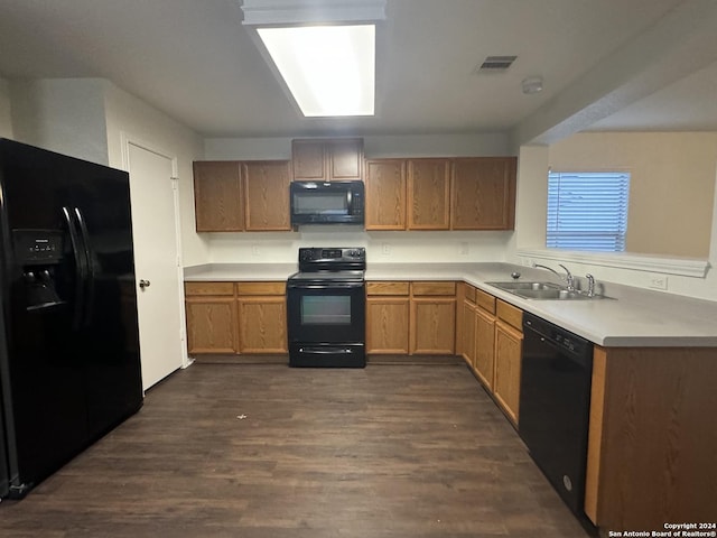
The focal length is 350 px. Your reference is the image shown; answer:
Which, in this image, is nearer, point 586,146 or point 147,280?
point 147,280

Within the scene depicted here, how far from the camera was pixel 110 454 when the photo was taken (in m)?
2.07

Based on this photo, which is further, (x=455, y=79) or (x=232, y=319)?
(x=232, y=319)

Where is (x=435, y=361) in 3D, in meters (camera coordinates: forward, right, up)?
(3.48, 0.77, -0.93)

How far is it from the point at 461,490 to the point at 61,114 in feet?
11.5

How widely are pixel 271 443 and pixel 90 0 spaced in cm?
250

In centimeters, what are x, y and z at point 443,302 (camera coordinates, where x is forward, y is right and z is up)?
(342, 83, -33)

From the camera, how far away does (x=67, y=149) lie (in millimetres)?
2461

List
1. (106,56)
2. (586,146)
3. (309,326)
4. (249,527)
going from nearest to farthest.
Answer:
(249,527) → (106,56) → (309,326) → (586,146)

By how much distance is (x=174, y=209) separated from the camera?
3309 millimetres

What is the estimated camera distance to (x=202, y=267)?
12.6 ft

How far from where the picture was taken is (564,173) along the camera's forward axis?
13.9 ft

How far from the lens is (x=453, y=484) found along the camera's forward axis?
180 centimetres

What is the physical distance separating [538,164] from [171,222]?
11.8ft

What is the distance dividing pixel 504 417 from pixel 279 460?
61.1 inches

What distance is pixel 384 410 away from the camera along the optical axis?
8.41 feet

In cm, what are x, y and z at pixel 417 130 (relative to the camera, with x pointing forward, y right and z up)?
(367, 62, 146)

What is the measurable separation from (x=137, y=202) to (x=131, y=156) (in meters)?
0.35

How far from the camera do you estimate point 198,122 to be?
134 inches

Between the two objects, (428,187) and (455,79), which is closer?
(455,79)

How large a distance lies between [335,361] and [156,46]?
9.05ft

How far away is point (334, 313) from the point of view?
3404mm

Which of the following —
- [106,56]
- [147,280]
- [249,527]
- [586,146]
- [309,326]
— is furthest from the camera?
[586,146]
